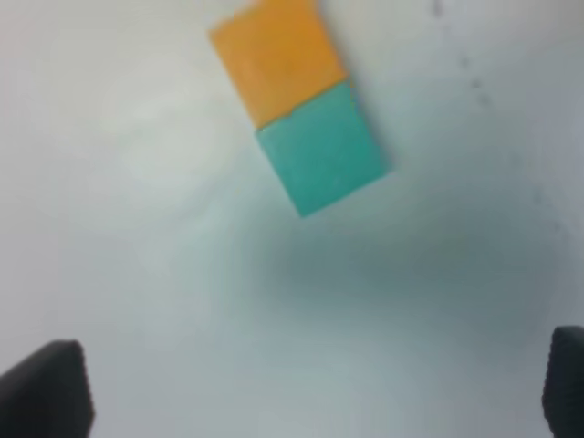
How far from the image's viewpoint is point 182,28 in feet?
0.790

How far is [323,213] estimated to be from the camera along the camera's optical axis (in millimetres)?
260

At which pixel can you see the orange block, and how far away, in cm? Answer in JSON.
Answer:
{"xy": [278, 59], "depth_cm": 24.4}

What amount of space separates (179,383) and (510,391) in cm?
16.5

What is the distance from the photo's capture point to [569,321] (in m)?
0.272

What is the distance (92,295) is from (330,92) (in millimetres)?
147

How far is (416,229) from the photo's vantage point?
0.860 ft

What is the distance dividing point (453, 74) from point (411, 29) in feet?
0.091

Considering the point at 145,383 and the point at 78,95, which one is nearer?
the point at 78,95

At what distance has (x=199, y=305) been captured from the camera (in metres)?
0.267

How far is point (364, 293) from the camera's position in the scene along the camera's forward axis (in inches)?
10.54

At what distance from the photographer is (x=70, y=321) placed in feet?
0.878

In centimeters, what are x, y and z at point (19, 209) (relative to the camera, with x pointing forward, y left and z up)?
(25.6, 12.5, 0.6)

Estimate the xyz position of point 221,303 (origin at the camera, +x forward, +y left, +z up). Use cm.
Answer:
(26.7, 3.3, -3.9)

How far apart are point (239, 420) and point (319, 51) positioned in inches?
7.19

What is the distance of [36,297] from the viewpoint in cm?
26.5
